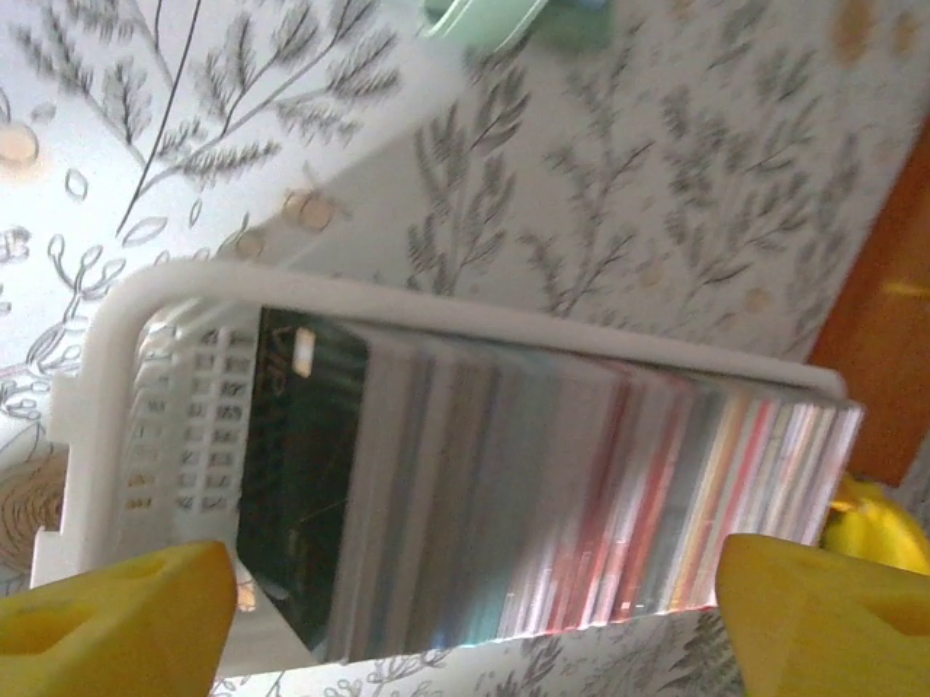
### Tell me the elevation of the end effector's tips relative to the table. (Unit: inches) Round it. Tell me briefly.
The fingertips are 4 in off the table.

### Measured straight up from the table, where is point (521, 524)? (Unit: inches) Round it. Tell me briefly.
Point (521, 524) is 2 in above the table.

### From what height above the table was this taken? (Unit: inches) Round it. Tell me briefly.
The camera is 7 in above the table.

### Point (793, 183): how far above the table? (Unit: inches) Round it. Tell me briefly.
Measured up from the table, point (793, 183) is at 0 in.

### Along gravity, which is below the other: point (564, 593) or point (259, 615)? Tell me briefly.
The one that's lower is point (259, 615).

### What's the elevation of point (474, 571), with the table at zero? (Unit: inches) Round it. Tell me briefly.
Point (474, 571) is 2 in above the table.

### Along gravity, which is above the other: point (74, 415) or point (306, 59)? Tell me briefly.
Of point (74, 415) and point (306, 59), point (74, 415) is higher.

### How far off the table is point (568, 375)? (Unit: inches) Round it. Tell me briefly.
Point (568, 375) is 2 in above the table.

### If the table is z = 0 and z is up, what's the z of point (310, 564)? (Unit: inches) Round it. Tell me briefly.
Relative to the table, the height of point (310, 564) is 2 in.

